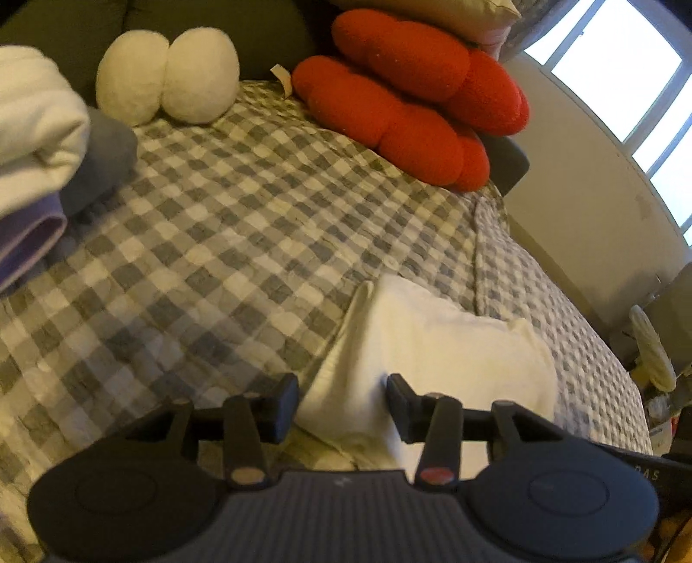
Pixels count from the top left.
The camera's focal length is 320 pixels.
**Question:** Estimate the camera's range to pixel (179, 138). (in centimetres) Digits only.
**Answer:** 25.4

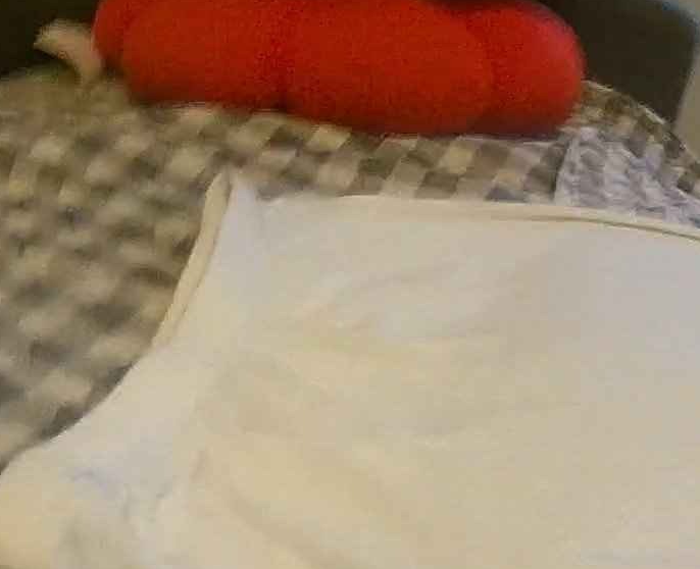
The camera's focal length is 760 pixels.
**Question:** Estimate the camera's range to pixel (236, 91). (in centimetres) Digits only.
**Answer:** 45.8

